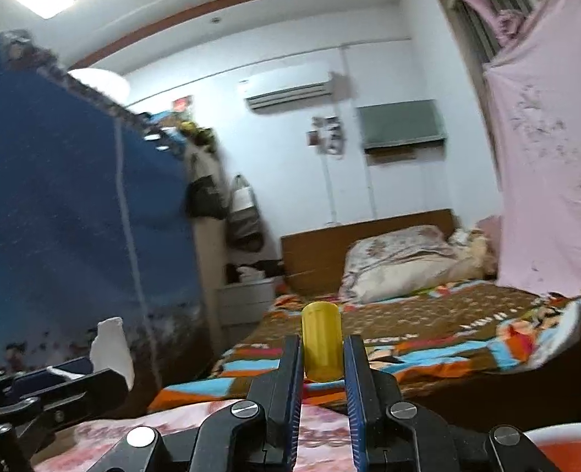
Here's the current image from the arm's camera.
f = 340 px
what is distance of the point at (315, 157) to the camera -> around 282.6 cm
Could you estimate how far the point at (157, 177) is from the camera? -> around 176.3 cm
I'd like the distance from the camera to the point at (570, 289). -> around 101.0 cm
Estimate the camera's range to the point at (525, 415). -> around 56.4 cm
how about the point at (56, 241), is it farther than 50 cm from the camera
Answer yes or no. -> yes
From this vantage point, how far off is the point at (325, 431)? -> around 32.9 cm
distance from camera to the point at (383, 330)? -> around 127.9 cm
